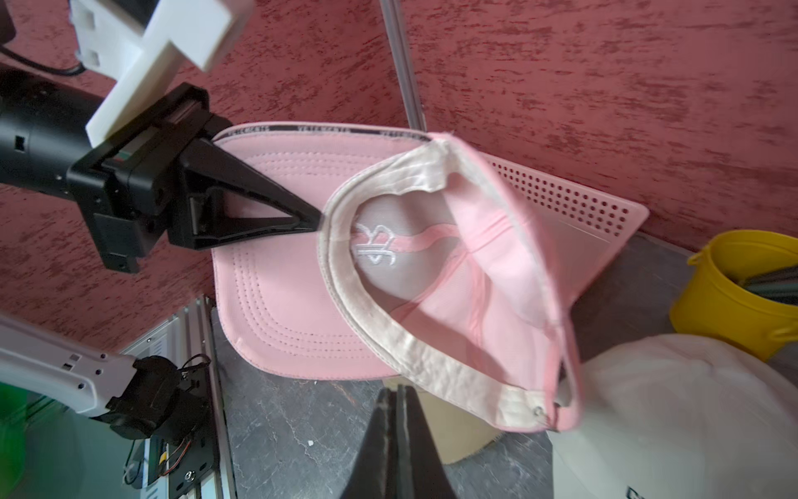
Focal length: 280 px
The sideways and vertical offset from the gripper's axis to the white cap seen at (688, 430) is 23.2 centimeters right and 13.4 centimeters down.
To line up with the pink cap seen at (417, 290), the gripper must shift right.
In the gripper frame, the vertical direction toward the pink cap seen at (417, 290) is down.
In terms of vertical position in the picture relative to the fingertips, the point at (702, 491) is further down.
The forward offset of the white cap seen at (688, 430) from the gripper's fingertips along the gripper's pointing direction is 7.6 centimeters.
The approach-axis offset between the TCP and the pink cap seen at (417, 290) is 13.2 centimeters.
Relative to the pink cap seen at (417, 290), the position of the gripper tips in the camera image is lower.
